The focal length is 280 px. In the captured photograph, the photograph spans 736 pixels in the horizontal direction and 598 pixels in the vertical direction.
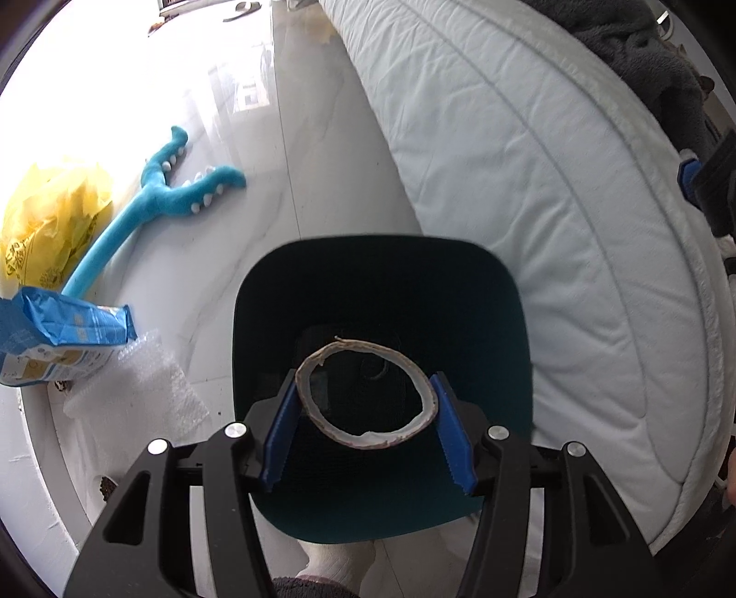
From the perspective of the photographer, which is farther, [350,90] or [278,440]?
[350,90]

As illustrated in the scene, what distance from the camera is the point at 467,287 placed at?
222mm

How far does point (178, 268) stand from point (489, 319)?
19.42 inches

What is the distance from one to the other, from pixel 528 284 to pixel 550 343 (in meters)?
0.049

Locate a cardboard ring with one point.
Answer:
[365,394]

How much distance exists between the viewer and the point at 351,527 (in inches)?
6.16

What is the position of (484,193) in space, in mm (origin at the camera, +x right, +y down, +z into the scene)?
(98, -92, 206)

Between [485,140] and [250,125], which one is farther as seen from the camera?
[250,125]

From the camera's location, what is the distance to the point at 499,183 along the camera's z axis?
188 mm

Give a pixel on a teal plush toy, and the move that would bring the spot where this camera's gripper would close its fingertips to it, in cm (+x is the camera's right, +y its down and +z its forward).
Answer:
[160, 198], offset (-38.7, -23.6, 27.1)

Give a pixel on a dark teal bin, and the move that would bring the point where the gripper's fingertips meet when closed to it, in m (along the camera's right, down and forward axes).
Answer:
[502,331], offset (0.117, -0.012, 0.092)

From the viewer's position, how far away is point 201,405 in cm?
39.0

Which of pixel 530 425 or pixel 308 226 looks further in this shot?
pixel 308 226

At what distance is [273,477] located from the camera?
66 mm

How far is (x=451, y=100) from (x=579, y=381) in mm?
255

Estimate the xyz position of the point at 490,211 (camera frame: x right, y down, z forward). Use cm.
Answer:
(10.1, -7.7, 20.7)

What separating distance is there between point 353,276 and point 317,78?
734mm

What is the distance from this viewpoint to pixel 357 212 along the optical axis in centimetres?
51.3

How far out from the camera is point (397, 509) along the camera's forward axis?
17.5 cm

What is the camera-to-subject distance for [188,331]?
41.1 cm
